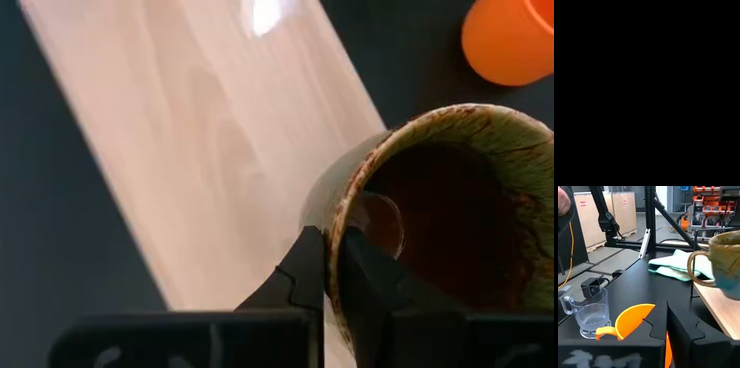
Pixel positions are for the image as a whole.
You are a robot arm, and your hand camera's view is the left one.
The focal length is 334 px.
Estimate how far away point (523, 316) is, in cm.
3.5
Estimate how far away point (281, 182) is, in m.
0.251
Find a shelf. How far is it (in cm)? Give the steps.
Position in the image: (211, 153)
Edge pixels: (100, 167), (343, 48)
Size in pixels = √((343 − 100)² + (167 − 48)²) = 271 px
True size ≈ 20.9 cm
Depth = focal length × true size ÷ size in pixels = 334 × 20.9 ÷ 271 = 25.8 cm
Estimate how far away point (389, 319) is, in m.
0.058
